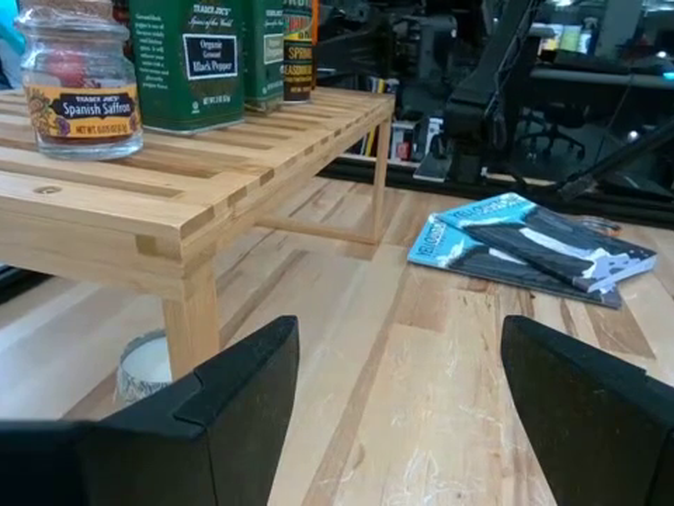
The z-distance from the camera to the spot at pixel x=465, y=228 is 586mm.
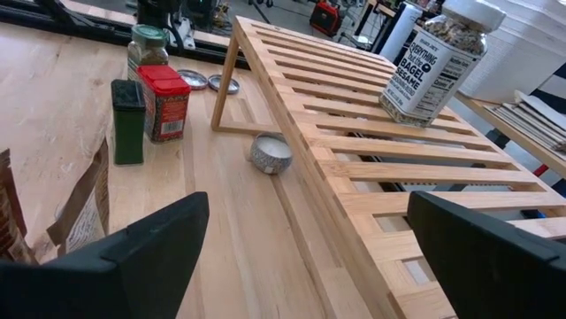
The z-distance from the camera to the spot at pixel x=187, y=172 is 363mm.
